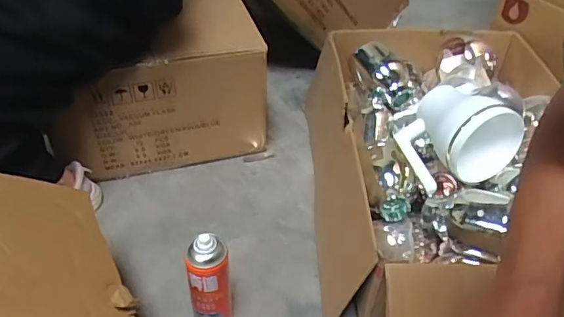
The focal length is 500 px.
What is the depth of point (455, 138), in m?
0.790
